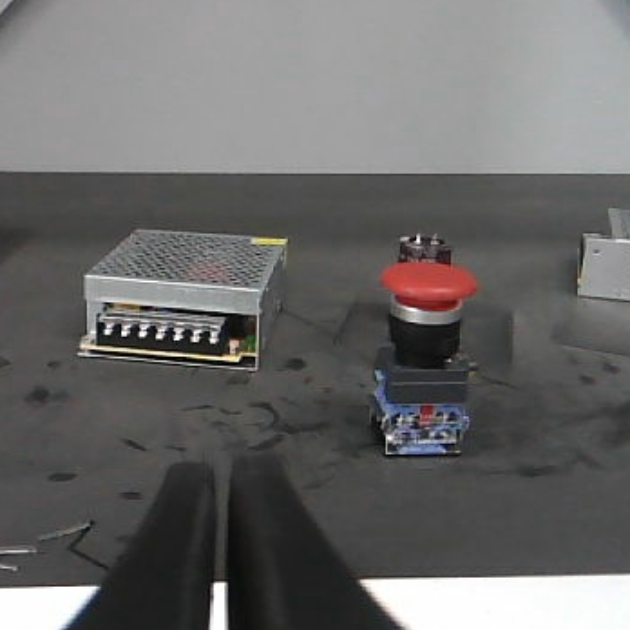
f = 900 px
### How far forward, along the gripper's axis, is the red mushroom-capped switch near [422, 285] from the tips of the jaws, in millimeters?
229

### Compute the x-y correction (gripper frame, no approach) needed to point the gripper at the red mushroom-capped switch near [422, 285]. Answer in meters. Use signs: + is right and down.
(0.083, 0.055)

